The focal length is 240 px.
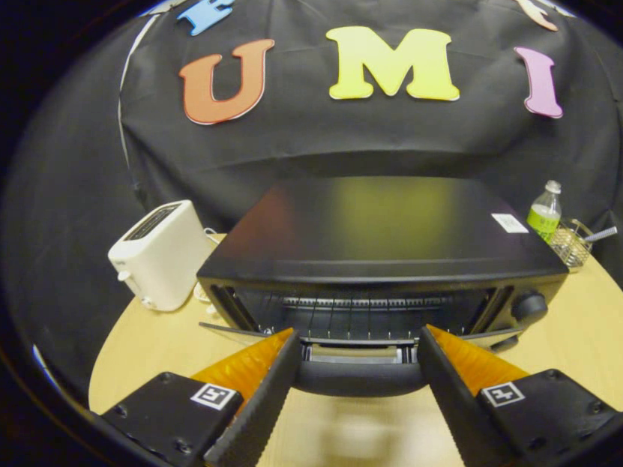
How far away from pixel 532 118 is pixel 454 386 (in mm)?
809

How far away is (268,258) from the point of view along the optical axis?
20.0cm

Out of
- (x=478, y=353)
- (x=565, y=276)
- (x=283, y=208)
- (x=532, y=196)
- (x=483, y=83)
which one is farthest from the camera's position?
(x=532, y=196)

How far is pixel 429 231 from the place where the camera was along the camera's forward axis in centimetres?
20.5

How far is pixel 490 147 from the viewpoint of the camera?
49.2 cm

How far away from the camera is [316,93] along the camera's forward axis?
53.4 centimetres

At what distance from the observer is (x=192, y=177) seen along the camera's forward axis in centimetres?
68.2

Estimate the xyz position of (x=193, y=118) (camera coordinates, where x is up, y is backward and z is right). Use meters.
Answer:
(0.397, -0.592, -0.386)

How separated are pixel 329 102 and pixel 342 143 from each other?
0.456ft

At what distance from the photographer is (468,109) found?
45.9 cm

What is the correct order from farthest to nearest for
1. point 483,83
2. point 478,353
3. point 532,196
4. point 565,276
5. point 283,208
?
point 532,196 → point 483,83 → point 283,208 → point 565,276 → point 478,353

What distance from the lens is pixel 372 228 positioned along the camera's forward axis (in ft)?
0.732

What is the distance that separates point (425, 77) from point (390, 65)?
0.321 feet

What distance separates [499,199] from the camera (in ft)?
0.817

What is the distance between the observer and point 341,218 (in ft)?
0.820

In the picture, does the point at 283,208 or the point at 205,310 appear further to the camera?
the point at 205,310

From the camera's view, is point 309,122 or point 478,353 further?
point 309,122

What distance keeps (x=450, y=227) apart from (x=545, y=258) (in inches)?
4.08

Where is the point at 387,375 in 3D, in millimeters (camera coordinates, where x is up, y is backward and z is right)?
(-101, -119, 42)

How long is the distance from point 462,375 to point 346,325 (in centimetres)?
22.4

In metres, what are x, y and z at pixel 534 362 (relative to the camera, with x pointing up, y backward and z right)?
(-0.206, -0.167, 0.289)

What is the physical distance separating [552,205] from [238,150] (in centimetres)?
76.0
